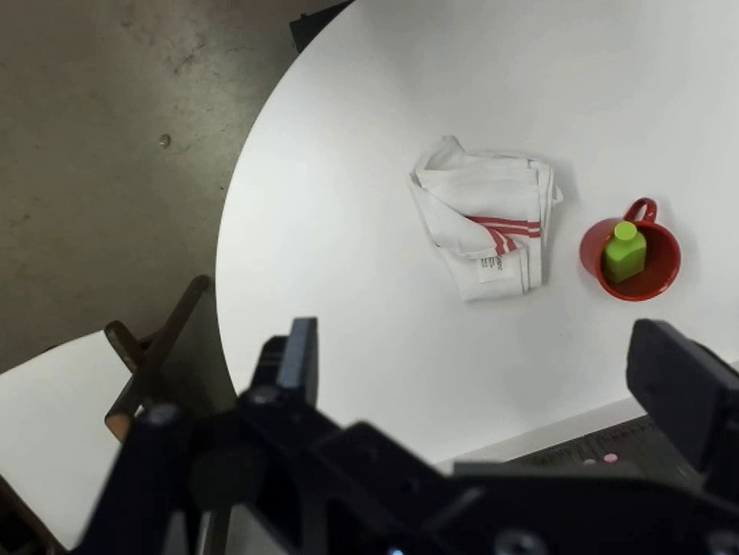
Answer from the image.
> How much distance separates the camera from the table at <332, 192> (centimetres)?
Somewhere near 71.4 cm.
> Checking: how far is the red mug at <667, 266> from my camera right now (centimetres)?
I'd estimate 63.6 cm.
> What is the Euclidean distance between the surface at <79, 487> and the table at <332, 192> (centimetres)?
My estimate is 103.4 cm.
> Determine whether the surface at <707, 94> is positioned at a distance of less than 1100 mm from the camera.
yes
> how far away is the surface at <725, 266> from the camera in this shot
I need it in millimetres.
About 700 mm.
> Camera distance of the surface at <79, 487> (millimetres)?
1292 mm.
